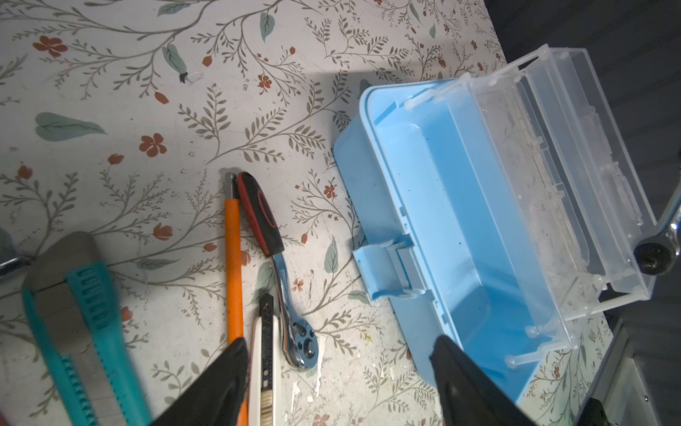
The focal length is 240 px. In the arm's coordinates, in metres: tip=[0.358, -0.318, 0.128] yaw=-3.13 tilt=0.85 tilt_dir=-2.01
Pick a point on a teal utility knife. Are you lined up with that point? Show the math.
Teal utility knife: at (69, 298)
Going straight down, the gripper lands at: (278, 320)
Gap right in the picture ≈ -0.117 m
Gap up in the picture ≈ 0.018 m
Picture right, in the arm's axes = (cos(yaw), sin(yaw)) = (cos(-3.13), sin(-3.13)) = (-1.000, -0.012)
Picture up, in the arm's axes = (-sin(yaw), cos(yaw)) = (0.012, -1.000)
Move = gap right * picture right + gap up * picture up = -0.117 * (-1.000, -0.012) + 0.018 * (0.012, -1.000) = (0.117, -0.017) m
New position = tip + move = (0.358, -0.318) + (0.117, -0.017) = (0.475, -0.335) m
Distance to move = sqrt(0.117^2 + (-0.017)^2) = 0.118 m
Lined up (within 0.02 m)? 0.118 >= 0.02, so no
